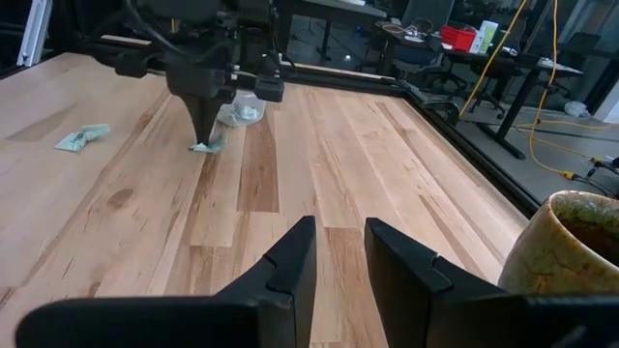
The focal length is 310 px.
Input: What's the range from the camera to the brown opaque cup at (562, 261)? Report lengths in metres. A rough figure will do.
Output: 0.18 meters
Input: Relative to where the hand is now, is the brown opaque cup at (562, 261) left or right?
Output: right
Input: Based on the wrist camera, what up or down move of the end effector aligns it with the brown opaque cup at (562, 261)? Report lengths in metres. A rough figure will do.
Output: down: 0.05 meters
